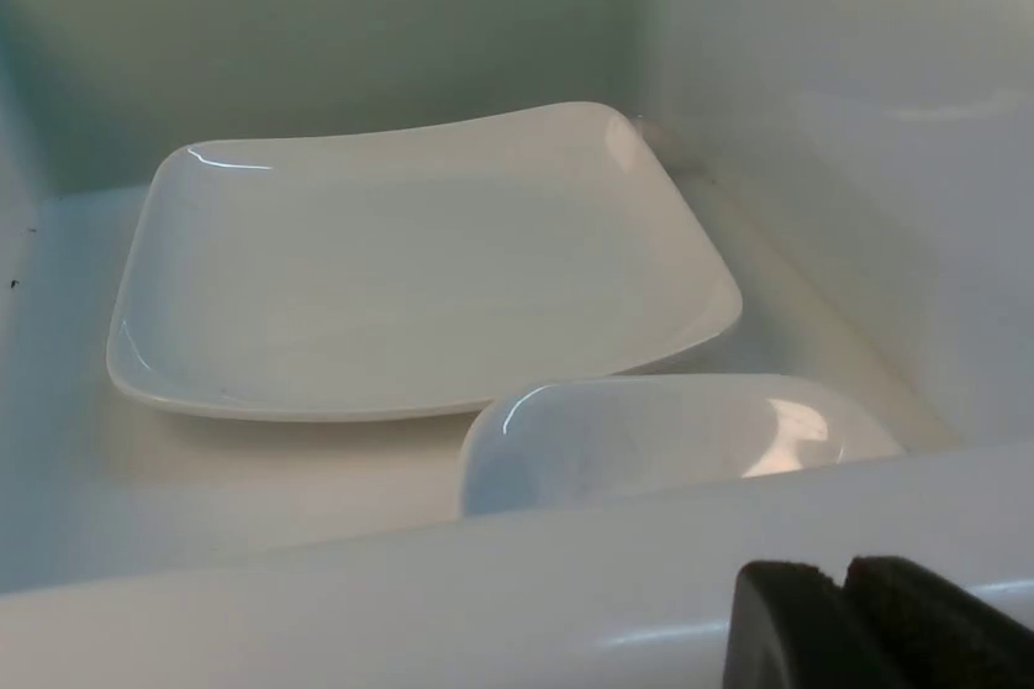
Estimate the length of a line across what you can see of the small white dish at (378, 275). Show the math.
Real size ~ 26.1 cm
Edge pixels: (118, 300), (705, 237)
Size in the image = sqrt((705 - 118)**2 + (300 - 237)**2) = 590 px
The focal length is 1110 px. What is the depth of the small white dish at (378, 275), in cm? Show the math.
Depth = focal length * real size / size in the image = 1110 * 26.1 / 590 = 49.1 cm
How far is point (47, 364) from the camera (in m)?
0.465
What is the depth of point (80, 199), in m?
0.592
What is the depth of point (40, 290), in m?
0.517
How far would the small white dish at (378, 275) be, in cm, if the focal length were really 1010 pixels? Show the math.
Depth = focal length * real size / size in the image = 1010 * 26.1 / 590 = 44.7 cm
